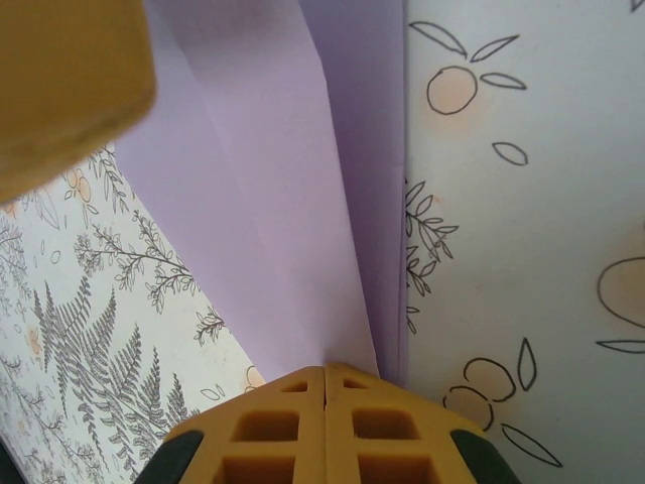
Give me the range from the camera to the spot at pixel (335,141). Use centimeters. That's 8.1 centimeters.
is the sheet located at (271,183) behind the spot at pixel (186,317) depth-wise No.
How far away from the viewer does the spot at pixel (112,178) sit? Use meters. 0.138 meters.
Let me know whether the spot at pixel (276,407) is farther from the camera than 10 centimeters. No.
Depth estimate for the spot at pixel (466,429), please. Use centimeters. About 6.4 centimeters.
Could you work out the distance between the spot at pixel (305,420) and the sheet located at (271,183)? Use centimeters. Somewhere around 5.2 centimeters.
